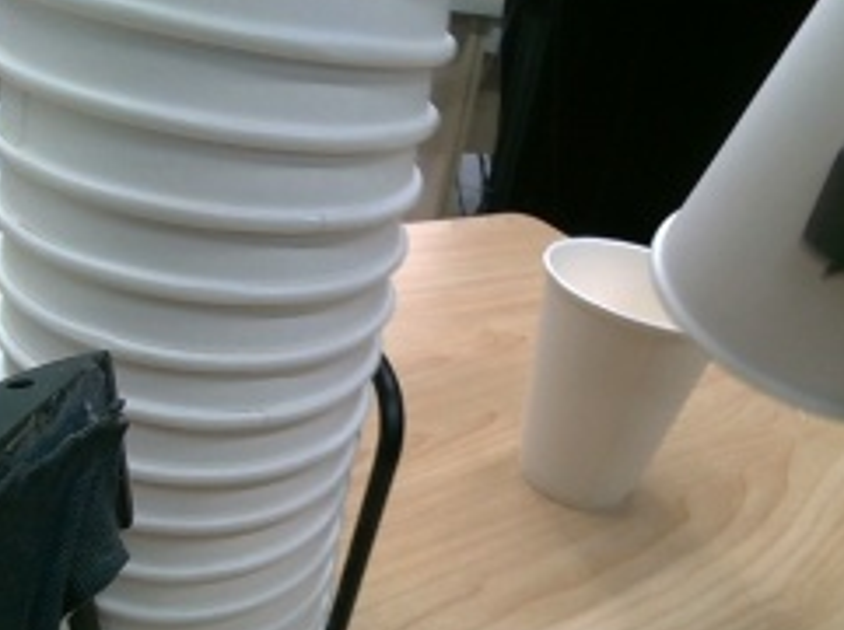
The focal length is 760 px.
Would the cup appear on the right or left if this photo were shown unmirrored?
right
Which edge of the photo, left or right, is the cup farther from?
left
